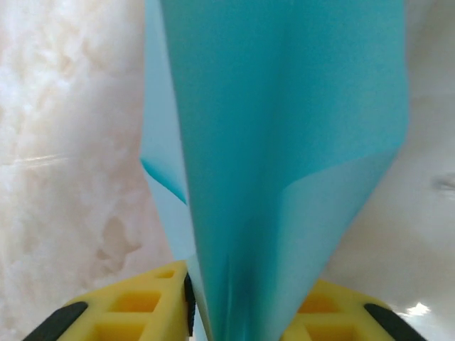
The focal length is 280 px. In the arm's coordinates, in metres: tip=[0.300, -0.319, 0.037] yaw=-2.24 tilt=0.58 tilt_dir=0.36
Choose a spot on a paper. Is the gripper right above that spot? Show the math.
Paper: pixel (275, 115)
Spot straight below the gripper: (255, 246)
Error right in the picture ≈ 0.015 m
Error up in the picture ≈ 0.052 m
Picture right, in the arm's axes = (cos(yaw), sin(yaw)) = (cos(-2.24), sin(-2.24)) = (-0.620, -0.784)
Picture up, in the arm's axes = (-sin(yaw), cos(yaw)) = (0.784, -0.620)
Move = error right × picture right + error up × picture up = 0.015 × (-0.620, -0.784) + 0.052 × (0.784, -0.620) = (0.031, -0.044) m
Target = tip + move = (0.300, -0.319) + (0.031, -0.044) = (0.331, -0.363) m
Distance to move = √(0.031² + (-0.044)²) = 0.054 m
Lined up (within 0.02 m)? 0.054 ≥ 0.02, so no
